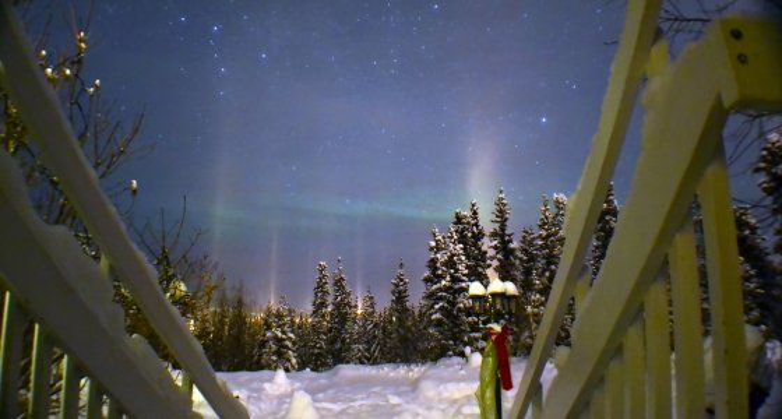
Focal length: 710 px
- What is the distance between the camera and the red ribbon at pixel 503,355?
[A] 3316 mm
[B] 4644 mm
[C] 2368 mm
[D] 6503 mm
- [B] 4644 mm
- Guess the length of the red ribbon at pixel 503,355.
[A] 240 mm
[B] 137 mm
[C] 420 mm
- [C] 420 mm
